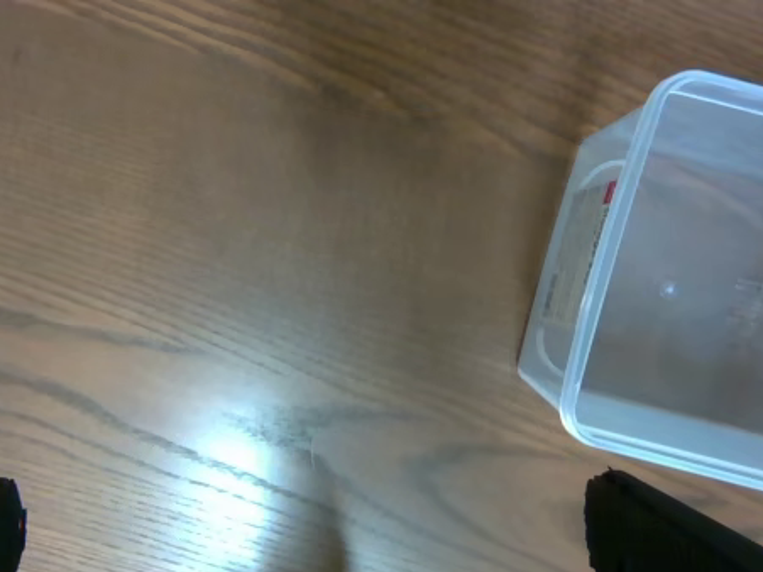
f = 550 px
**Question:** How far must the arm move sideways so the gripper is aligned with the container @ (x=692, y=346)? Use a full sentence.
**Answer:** Relative to the jaws, the side-to-side position of the container is 247 mm right.

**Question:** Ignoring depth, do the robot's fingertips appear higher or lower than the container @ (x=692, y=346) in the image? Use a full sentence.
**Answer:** In the image, the robot's fingertips appear lower than the container @ (x=692, y=346).

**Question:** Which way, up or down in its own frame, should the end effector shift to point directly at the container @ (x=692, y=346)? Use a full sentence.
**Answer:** In the gripper's frame, the vertical direction toward the container @ (x=692, y=346) is down.

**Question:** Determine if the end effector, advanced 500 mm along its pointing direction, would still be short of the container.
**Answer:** nope

